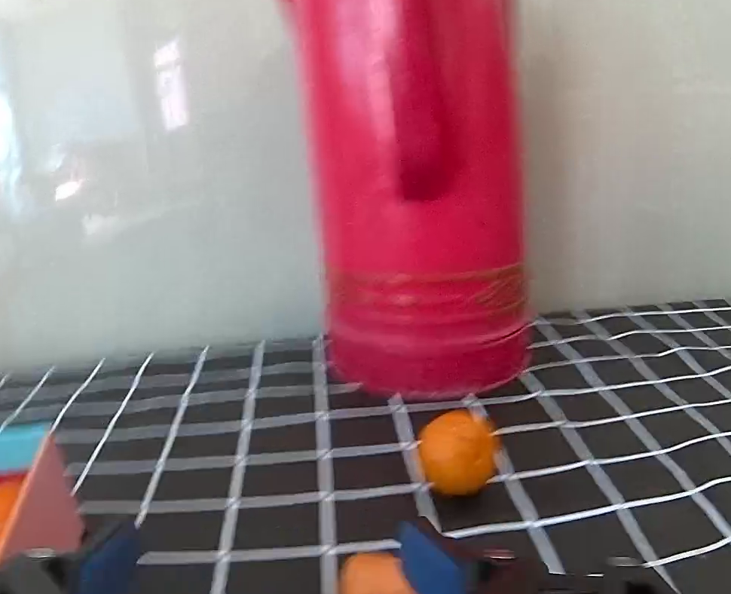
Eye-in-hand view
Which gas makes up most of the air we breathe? Nitrogen
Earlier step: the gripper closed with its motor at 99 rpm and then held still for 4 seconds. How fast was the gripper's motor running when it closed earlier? It was running at 99 rpm.
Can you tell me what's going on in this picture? A tall pinkish-red jug stands against a pale, shiny wall on a black surface with white grid lines, with small orange fruits in front of it and part of a pink and blue box at the left.
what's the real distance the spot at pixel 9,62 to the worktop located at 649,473 555 mm
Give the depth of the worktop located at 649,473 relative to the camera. 255 mm
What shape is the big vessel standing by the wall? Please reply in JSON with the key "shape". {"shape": "cylinder"}
